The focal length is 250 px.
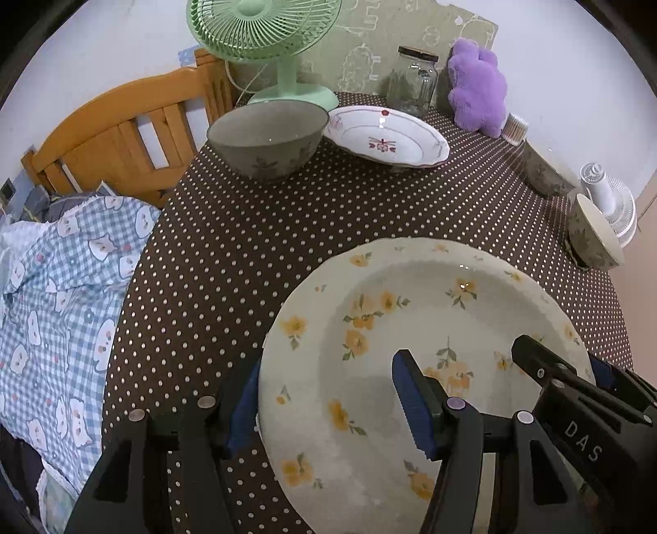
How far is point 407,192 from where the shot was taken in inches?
10.32

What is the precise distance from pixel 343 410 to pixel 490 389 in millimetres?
104

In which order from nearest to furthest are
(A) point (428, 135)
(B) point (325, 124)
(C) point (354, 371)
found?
(C) point (354, 371), (B) point (325, 124), (A) point (428, 135)

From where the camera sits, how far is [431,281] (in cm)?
15.4

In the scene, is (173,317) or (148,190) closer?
(173,317)

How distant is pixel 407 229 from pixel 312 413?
19.6 centimetres

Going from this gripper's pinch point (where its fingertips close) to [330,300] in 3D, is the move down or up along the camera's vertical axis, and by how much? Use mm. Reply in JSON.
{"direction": "up", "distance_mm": 27}

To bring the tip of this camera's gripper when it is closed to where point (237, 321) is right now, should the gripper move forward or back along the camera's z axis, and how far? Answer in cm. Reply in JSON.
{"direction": "forward", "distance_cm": 5.1}

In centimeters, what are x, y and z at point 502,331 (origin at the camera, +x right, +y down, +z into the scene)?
(12.2, 3.2, 14.7)

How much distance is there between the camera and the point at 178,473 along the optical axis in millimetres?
118

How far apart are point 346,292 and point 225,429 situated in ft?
0.296

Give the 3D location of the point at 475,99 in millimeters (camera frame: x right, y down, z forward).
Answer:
(280, -361, 326)

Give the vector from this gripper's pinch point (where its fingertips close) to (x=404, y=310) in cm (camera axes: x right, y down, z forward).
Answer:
(4.6, -1.9, 2.4)

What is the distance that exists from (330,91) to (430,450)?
0.532 metres

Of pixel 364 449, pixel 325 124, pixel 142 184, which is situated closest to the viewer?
pixel 364 449

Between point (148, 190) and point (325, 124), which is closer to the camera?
point (325, 124)

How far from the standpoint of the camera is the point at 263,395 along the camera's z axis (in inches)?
3.58

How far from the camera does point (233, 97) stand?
40.3 centimetres

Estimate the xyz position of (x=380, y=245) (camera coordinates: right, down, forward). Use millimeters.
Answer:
(32, -25, 156)

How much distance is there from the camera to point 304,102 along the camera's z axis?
0.772ft

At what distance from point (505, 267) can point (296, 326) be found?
15.0 centimetres

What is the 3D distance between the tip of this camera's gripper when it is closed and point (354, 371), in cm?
1.7

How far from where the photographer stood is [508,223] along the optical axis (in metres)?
0.257

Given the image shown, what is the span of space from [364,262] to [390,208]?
12.6 cm

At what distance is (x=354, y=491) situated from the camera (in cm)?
6.7

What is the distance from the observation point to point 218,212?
0.763 feet

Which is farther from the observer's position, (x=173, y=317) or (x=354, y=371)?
(x=173, y=317)
